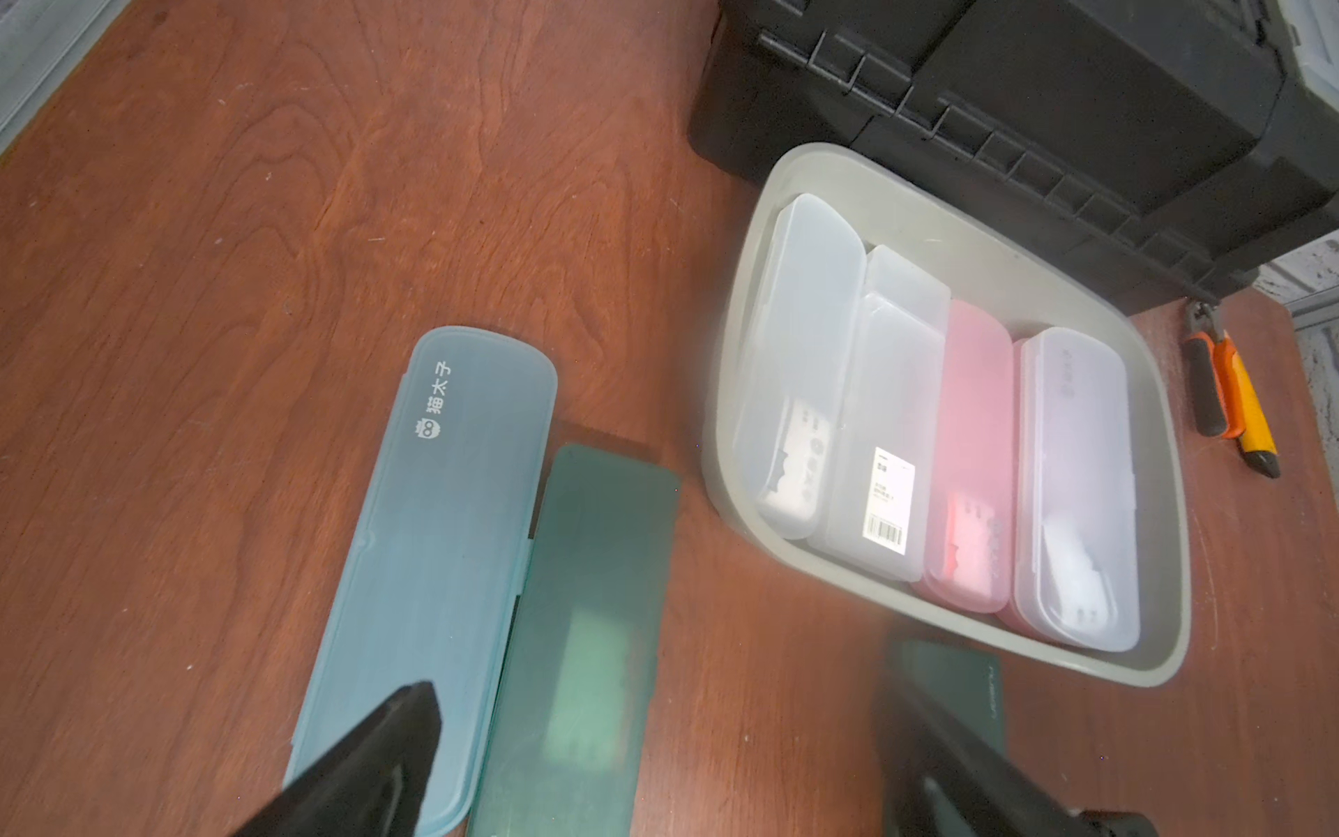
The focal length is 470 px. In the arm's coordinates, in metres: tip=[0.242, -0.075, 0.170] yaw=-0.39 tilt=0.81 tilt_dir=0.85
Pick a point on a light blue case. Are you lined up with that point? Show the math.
Light blue case: at (448, 507)
Where the gripper would land if lowered vertically: (566, 629)
Error right in the image ≈ -0.057 m
Error up in the image ≈ 0.052 m
Image right, in the arm's axes = (cos(yaw), sin(yaw)) = (cos(-0.39), sin(-0.39)) = (0.925, -0.380)
Image up, in the arm's axes = (-sin(yaw), cos(yaw)) = (0.380, 0.925)
Move = error right * image right + error up * image up = -0.057 * (0.925, -0.380) + 0.052 * (0.380, 0.925) = (-0.033, 0.070) m
Goal = tip + move = (0.242, -0.075) + (-0.033, 0.070) = (0.209, -0.005) m
Distance to move = sqrt((-0.033)^2 + 0.070^2) = 0.077 m
Lined up (within 0.02 m)? 0.077 >= 0.02, so no
